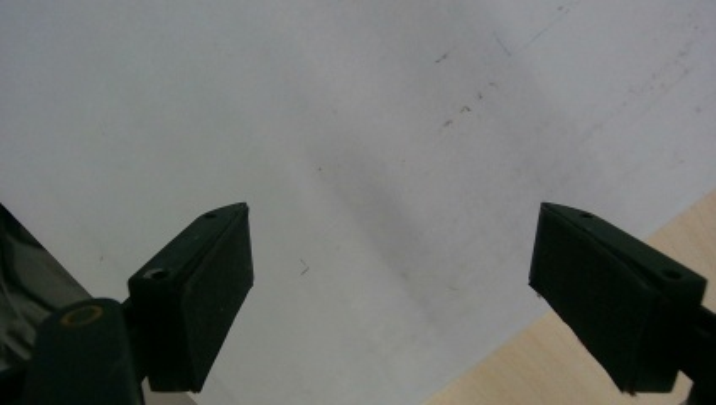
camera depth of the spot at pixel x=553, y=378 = 226mm
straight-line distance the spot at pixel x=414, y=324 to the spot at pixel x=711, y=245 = 184mm
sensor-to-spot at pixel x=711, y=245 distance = 216mm
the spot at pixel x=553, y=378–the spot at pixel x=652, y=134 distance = 153mm
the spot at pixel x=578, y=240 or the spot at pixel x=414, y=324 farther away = the spot at pixel x=414, y=324
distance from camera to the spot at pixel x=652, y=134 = 187mm
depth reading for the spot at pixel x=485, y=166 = 188mm
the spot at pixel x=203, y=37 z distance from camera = 178mm
